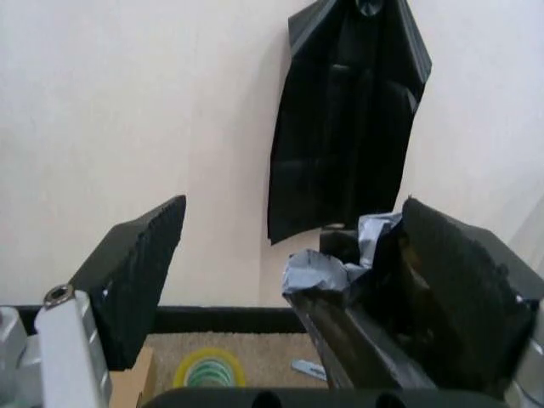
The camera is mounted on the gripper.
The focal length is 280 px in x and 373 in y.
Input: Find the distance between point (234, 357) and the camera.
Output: 23in.
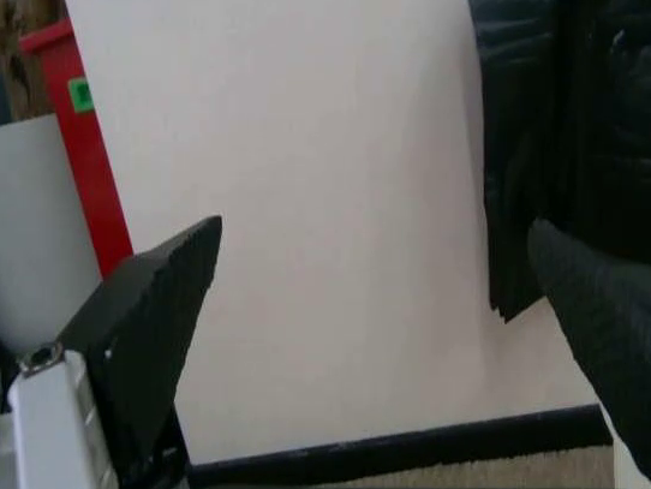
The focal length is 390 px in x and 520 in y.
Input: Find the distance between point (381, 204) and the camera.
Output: 20in.
